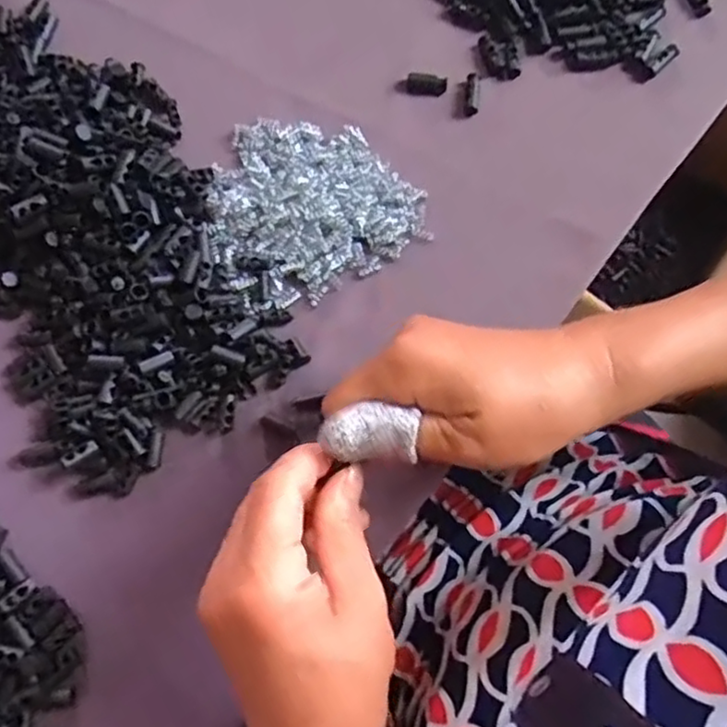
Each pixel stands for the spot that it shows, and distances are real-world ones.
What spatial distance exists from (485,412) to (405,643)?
0.150 m

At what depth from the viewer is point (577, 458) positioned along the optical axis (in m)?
0.395

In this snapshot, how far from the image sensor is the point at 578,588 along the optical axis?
0.286 meters

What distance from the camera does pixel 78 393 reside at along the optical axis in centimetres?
35.5

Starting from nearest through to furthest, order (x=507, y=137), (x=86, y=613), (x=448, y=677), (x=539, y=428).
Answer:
(x=539, y=428) → (x=448, y=677) → (x=86, y=613) → (x=507, y=137)

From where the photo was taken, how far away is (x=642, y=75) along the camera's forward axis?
1.360 feet

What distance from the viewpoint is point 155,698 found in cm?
33.3

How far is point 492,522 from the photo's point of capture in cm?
36.7

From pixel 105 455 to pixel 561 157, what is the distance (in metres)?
0.311

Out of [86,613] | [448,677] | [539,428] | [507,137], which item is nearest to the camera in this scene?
[539,428]

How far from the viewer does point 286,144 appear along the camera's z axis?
0.389 m

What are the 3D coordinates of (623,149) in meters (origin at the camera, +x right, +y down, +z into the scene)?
(0.159, -0.130, 0.412)

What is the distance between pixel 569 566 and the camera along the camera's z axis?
0.295 metres

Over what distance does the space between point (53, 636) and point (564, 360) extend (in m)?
0.274

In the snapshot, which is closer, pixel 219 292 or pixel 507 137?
pixel 219 292

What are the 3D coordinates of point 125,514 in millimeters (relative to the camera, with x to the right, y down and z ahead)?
(-122, 77, 345)

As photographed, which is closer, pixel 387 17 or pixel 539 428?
pixel 539 428

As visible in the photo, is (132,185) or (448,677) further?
(132,185)

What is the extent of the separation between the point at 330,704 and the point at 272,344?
18.3 cm

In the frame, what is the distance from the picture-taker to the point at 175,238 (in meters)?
0.368

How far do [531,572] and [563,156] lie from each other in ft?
0.813

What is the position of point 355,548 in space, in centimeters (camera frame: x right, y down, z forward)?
(-0.3, 7.5, 27.3)

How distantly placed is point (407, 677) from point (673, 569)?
15.2 cm
